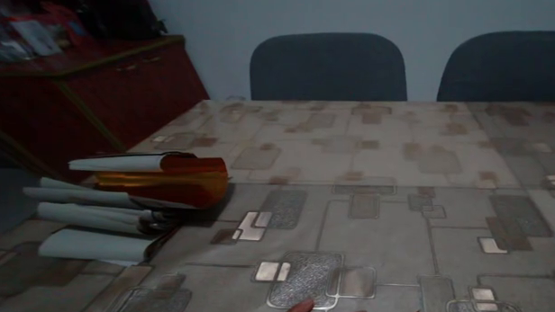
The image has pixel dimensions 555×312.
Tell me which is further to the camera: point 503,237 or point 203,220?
point 203,220

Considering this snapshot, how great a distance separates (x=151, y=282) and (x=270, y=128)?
40.8 centimetres

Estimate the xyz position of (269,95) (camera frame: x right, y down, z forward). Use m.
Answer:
(-0.007, -0.201, 0.807)

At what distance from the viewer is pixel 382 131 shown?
0.531m

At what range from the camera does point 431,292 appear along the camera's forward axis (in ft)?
0.708

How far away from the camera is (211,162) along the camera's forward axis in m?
0.397

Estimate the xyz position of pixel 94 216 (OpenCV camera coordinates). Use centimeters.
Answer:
(-18.6, 9.0, 36.5)

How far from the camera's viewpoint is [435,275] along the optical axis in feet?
0.758

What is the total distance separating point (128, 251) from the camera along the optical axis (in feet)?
1.146

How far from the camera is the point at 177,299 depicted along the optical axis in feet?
0.932

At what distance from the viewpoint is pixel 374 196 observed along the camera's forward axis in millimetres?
361

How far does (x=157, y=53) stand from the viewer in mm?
1586

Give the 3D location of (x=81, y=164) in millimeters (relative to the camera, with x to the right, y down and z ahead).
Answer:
(-233, 20, 448)

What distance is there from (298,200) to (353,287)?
0.561 ft

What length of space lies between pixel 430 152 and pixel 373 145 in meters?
0.099

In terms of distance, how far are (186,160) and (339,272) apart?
0.257 metres

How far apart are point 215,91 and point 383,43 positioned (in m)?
1.426

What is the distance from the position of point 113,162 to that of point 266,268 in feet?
0.864

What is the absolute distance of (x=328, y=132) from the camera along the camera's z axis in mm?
560
